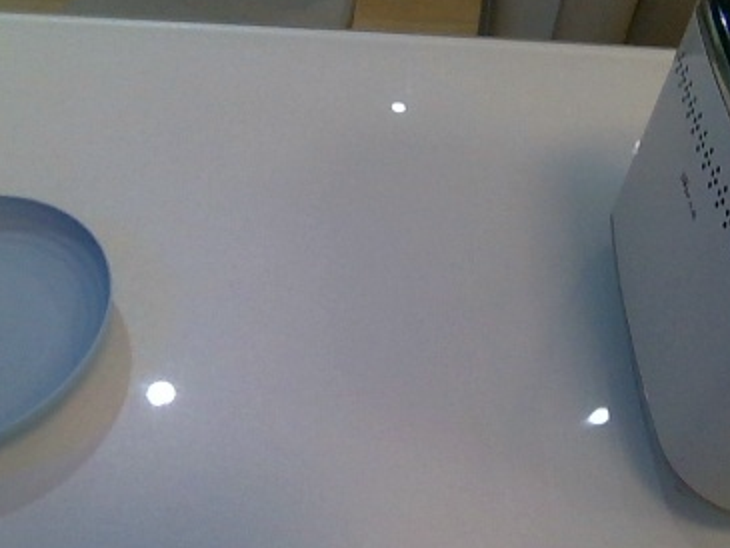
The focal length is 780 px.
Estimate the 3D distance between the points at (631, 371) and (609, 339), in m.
0.026
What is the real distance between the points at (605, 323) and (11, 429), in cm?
36.2
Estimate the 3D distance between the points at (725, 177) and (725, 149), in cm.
1.3
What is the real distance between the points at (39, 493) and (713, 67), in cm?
41.6
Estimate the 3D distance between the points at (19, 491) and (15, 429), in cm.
4.4
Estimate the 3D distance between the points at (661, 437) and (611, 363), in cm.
7.0
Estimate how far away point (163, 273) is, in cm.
53.2
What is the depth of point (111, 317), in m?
0.486
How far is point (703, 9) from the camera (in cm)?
40.9
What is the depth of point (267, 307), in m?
0.523
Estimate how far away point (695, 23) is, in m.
0.411
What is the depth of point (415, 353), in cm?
51.4
